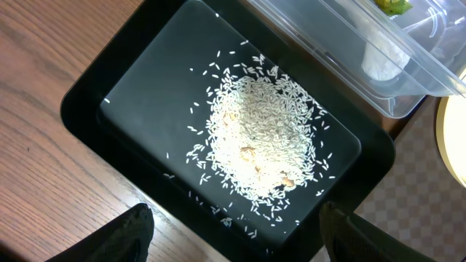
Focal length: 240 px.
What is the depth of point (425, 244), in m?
0.27
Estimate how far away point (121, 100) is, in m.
0.25
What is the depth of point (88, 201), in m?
0.25
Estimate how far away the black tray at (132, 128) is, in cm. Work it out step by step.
True size ≈ 19.2 cm
Opposite edges: (165, 208), (293, 50)
Size in the image = √((293 − 165)² + (208 − 50)²) = 203 px
Distance = focal length × true size / size in the image = 240 × 19.2 / 203 = 22.7 cm
